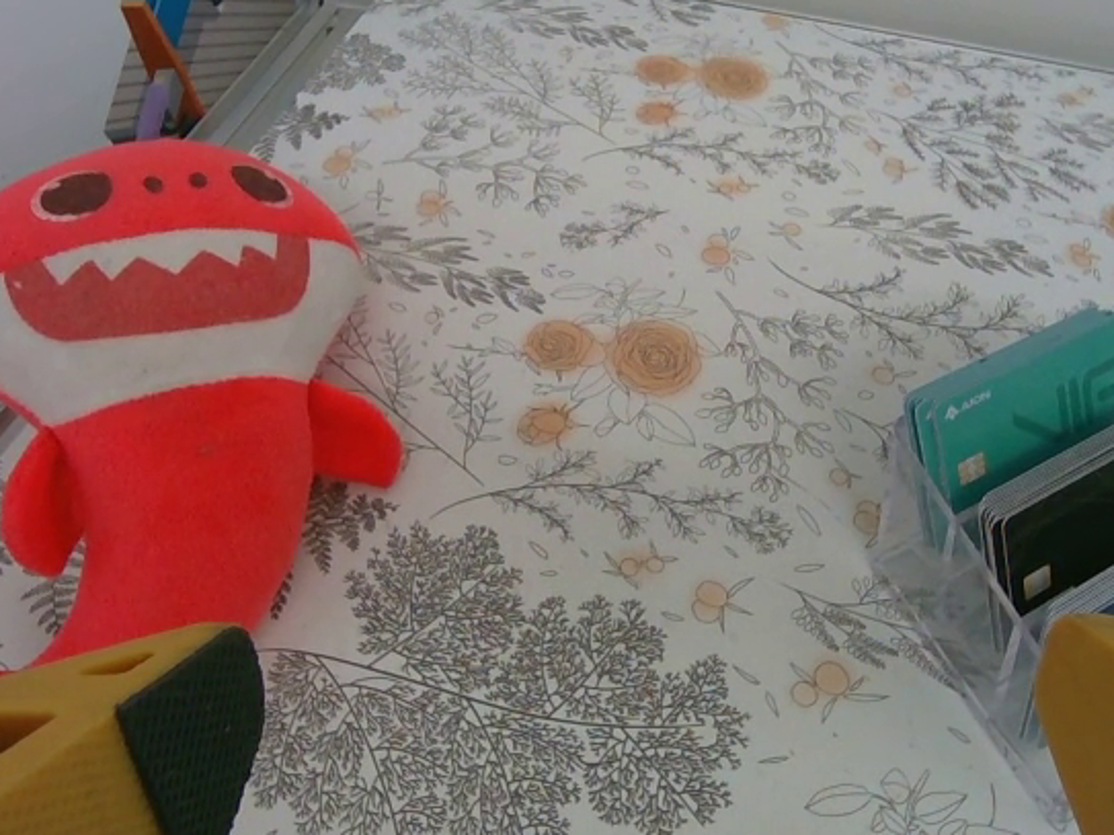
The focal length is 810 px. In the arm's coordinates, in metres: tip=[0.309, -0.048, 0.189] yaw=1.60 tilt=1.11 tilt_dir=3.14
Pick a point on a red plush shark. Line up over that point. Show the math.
Red plush shark: pixel (156, 380)
Where the gripper would land: below the image
Error right in the image ~ -0.141 m
Error up in the image ~ 0.114 m
Image right, in the arm's axes = (cos(yaw), sin(yaw)) = (cos(1.60), sin(1.60)) = (-0.029, 1.000)
Image up, in the arm's axes = (-sin(yaw), cos(yaw)) = (-1.000, -0.029)
Move = error right * image right + error up * image up = -0.141 * (-0.029, 1.000) + 0.114 * (-1.000, -0.029) = (-0.110, -0.144) m
New position = tip + move = (0.309, -0.048) + (-0.110, -0.144) = (0.199, -0.192) m
Distance to move = sqrt((-0.110)**2 + (-0.144)**2) = 0.181 m
Already lined up (within 0.02 m)? 0.181 >= 0.02, so no
